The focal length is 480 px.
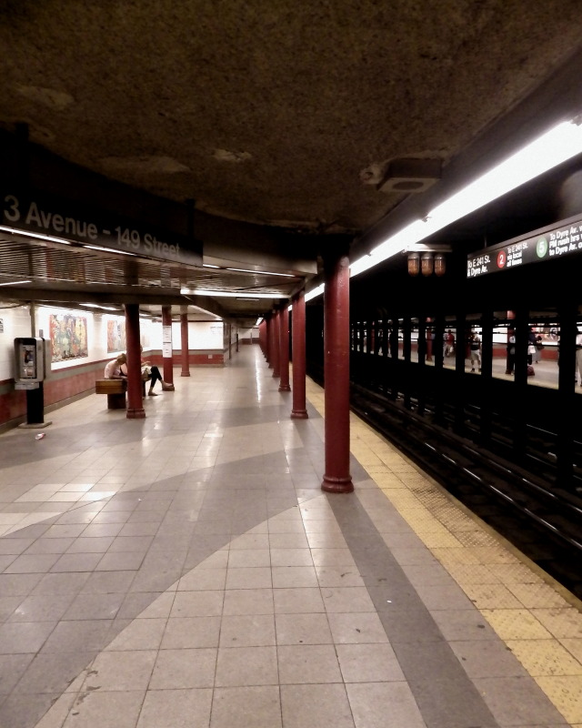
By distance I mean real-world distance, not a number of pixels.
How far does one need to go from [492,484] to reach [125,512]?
4.19 meters

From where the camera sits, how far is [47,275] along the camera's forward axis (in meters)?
5.91

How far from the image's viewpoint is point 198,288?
8148 mm

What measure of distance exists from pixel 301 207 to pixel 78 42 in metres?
2.55

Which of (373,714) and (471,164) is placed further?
(471,164)

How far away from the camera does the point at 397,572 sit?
3.53 meters

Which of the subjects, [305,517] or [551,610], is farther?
[305,517]

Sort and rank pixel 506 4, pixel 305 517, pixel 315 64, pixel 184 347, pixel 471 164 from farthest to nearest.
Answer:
1. pixel 184 347
2. pixel 305 517
3. pixel 471 164
4. pixel 315 64
5. pixel 506 4

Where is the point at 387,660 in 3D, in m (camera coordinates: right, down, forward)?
(0.52, 1.60, 2.60)

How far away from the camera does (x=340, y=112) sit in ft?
7.70

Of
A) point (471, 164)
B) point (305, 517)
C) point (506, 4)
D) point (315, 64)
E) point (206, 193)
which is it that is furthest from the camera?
point (305, 517)

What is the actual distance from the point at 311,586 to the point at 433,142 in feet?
9.72

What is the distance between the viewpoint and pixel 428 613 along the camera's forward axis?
301cm

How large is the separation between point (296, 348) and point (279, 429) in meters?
2.24

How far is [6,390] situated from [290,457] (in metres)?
5.65

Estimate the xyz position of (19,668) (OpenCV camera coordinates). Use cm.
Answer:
(-144, 161, 255)

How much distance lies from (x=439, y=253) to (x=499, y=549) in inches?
160

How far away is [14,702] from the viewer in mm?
2305

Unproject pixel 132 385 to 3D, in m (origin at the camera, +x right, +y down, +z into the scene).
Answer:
(-3.32, 0.45, 10.06)

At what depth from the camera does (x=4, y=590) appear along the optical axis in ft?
10.9

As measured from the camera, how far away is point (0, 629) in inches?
114

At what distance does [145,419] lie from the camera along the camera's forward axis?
9.94 meters

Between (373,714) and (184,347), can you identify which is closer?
(373,714)
